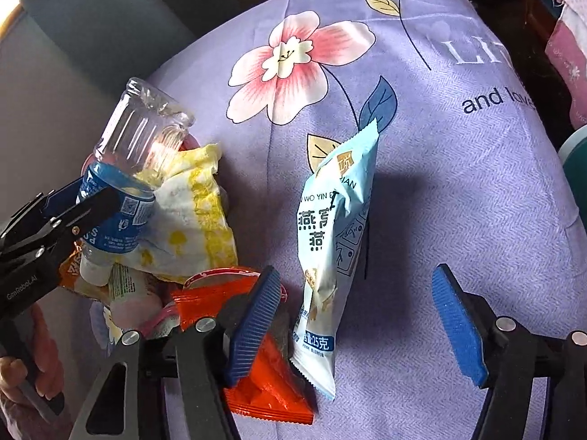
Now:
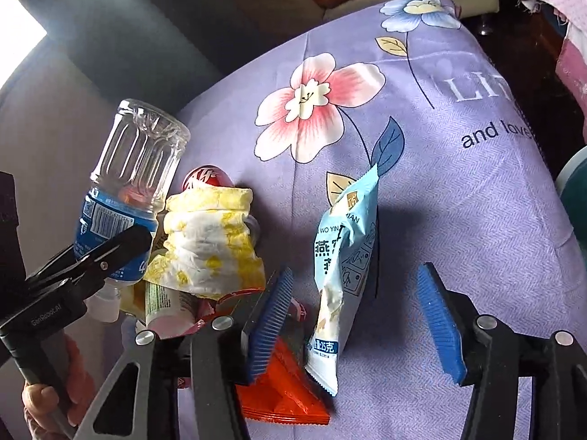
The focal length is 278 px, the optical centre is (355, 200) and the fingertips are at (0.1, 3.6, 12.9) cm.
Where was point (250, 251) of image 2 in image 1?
[220, 216]
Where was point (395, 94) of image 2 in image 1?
[387, 53]
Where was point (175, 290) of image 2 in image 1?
[139, 271]
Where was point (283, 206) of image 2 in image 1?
[257, 172]
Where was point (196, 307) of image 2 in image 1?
[162, 291]
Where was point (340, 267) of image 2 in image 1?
[333, 242]
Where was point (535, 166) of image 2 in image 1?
[541, 139]
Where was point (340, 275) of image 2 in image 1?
[333, 252]
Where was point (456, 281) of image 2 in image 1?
[458, 261]
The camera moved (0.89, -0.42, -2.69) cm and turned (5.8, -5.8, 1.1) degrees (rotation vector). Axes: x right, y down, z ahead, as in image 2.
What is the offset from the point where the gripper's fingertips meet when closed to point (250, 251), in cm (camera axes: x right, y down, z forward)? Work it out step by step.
Same point in image 1: (220, 216)
Lens distortion: too large to triangulate
Depth ≈ 18.7 cm
Right of the camera ≈ -7.5 cm
Down from the camera ≈ 3.7 cm
Offset = (right, down, depth) - fingertips = (-7.5, 3.7, 18.7) - (0.1, 3.6, 12.9) = (-7.6, 0.1, 5.8) cm
Would closing now pinch that exact spot? no
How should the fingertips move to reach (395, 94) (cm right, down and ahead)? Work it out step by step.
Same point in image 1: (387, 53)
Lens distortion: noticeable, but triangulation still works here
Without the rotation = (387, 53) rotated by (-5.8, 5.8, -1.1) degrees = (411, 84)
Shift in x = 411 - 395 = 16 px
Pixels from centre = 411 - 355 = 56 px
Depth = (focal length · move right - pixels from centre · move ahead) / shift = (278 · 0.89 - 56 · (-2.69)) / 16 = (247.42 - (-150.64)) / 16 = 398.06 / 16 = 24.9 cm
Right of the camera ≈ 3.8 cm
Down from the camera ≈ -10.1 cm
Offset = (right, down, depth) - fingertips = (3.8, -10.1, 24.9) - (0.1, 3.6, 12.9) = (3.7, -13.7, 12.0) cm
Would closing now pinch that exact spot? no
